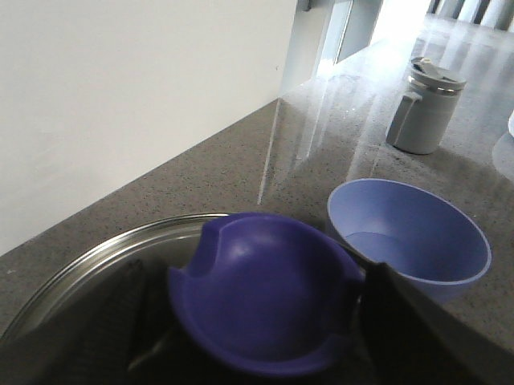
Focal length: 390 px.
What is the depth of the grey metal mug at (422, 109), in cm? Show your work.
Actual span ≈ 14.1 cm
Endpoints: (405, 150), (440, 67)
Span in the image = √((440 - 405)² + (150 - 67)²) = 90 px
Distance from the camera = focal length · actual span / span in the image = 390 · 14.1 / 90 = 61.1 cm
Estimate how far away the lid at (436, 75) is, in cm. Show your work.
Actual span ≈ 8.4 cm
Endpoints: (412, 64), (462, 88)
Span in the image = √((462 - 412)² + (88 - 64)²) = 55 px
Distance from the camera = focal length · actual span / span in the image = 390 · 8.4 / 55 = 59.6 cm
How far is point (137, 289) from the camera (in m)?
0.10
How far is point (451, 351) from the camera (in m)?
0.07
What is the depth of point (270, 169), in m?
0.54
